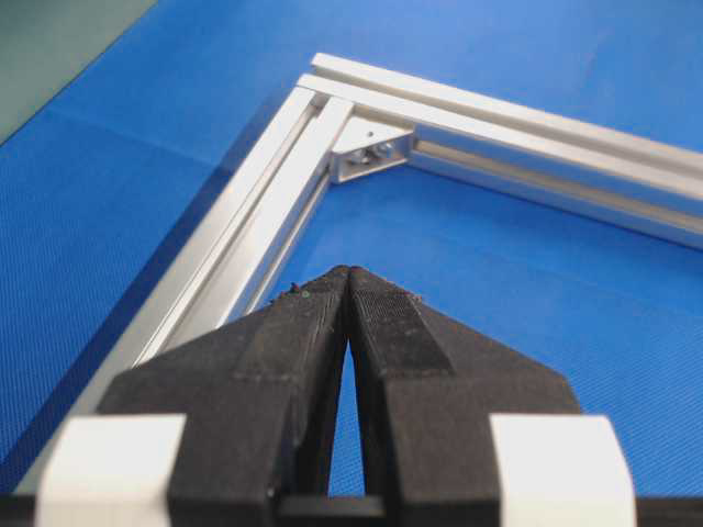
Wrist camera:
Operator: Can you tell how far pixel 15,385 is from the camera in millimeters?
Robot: 233
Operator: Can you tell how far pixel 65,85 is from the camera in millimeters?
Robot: 333
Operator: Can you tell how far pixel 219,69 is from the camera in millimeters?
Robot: 350
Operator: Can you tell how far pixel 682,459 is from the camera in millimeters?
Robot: 232
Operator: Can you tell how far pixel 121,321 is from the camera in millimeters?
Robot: 251
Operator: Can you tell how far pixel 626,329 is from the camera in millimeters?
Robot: 265
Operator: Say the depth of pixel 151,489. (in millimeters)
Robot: 64
